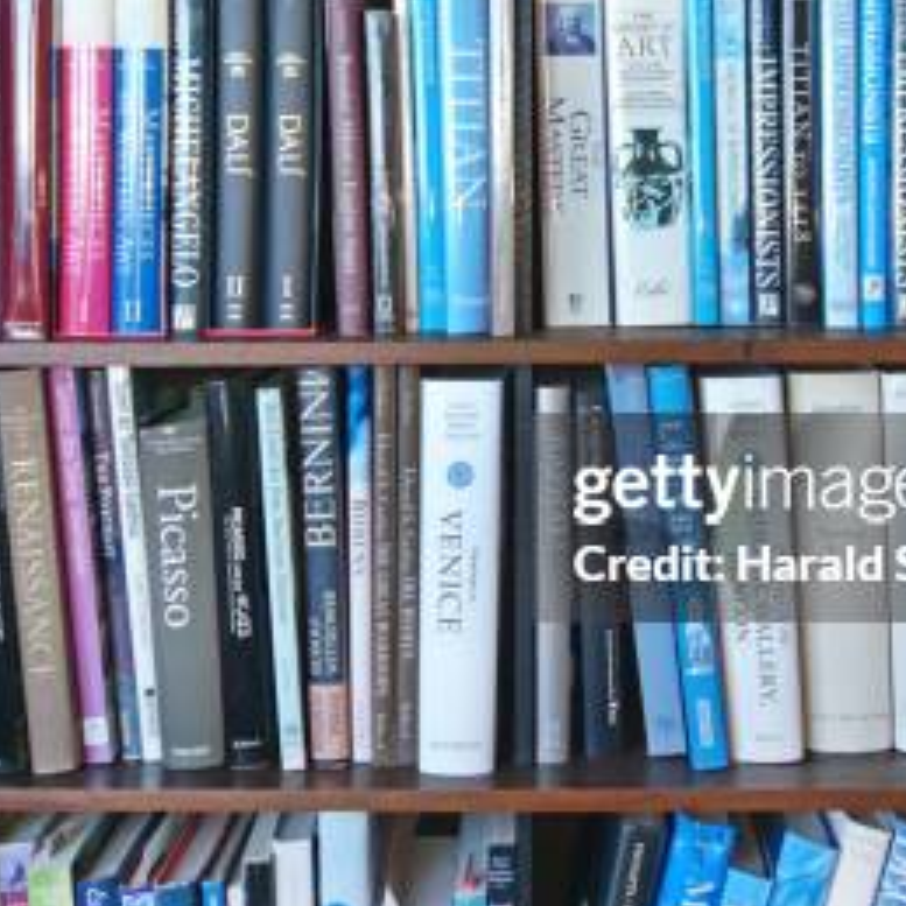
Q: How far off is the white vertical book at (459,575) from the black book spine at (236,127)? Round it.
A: 0.4m.
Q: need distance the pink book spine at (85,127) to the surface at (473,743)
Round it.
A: 0.6m.
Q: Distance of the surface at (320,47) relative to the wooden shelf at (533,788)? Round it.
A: 0.6m.
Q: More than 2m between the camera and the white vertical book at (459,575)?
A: No.
